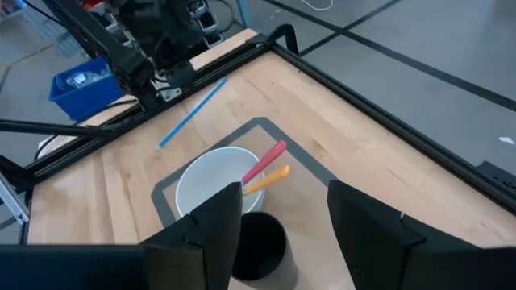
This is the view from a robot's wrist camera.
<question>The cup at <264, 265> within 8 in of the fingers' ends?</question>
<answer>No.</answer>
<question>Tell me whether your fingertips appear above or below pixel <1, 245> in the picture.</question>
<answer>In the picture, the fingertips are above pixel <1, 245>.</answer>
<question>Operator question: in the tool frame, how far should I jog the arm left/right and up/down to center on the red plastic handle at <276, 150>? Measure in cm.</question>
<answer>Shift 1.5 cm to the right and 8.5 cm down.</answer>
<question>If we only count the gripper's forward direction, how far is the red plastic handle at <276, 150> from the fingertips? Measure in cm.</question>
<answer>Estimated 26.3 cm.</answer>
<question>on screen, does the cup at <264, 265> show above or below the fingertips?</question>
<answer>The cup at <264, 265> appears below the fingertips in the 2D image.</answer>
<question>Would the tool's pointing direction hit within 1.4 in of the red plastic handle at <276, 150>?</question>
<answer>No.</answer>
